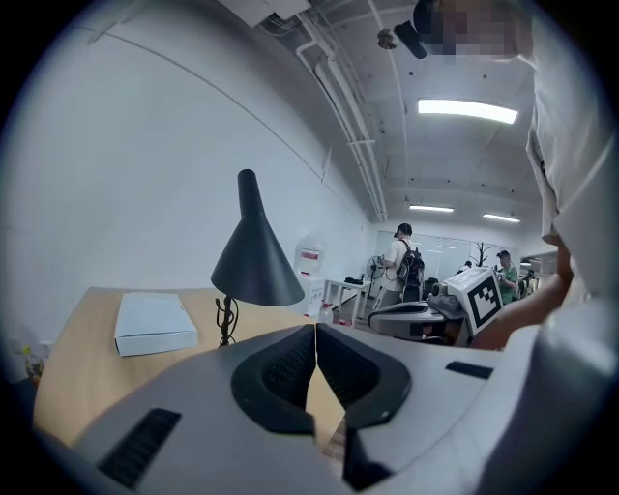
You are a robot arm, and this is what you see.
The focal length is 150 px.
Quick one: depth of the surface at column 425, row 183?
about 3.60 m
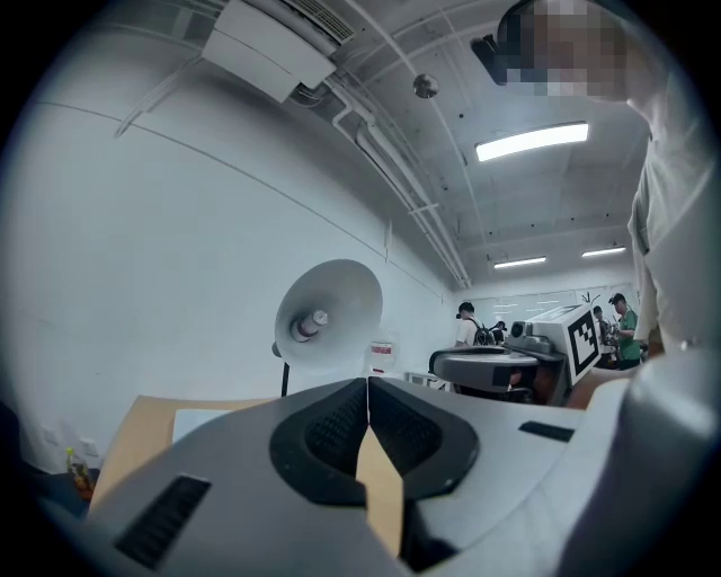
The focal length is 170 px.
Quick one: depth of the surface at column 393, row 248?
about 2.30 m
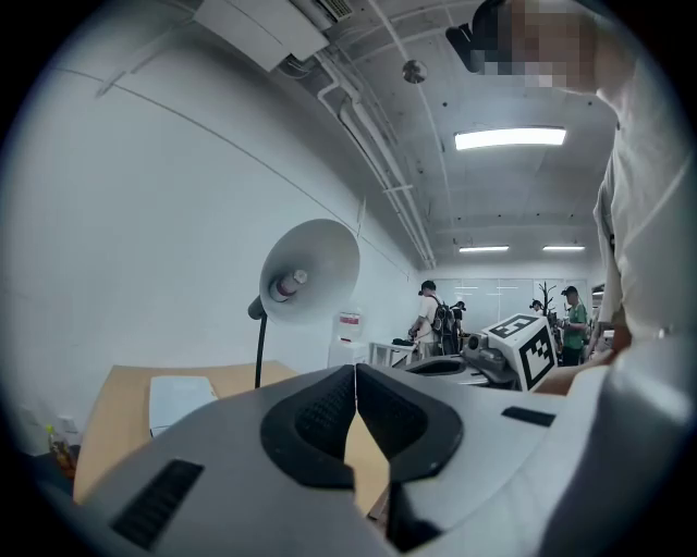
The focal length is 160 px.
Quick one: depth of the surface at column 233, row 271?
about 0.87 m
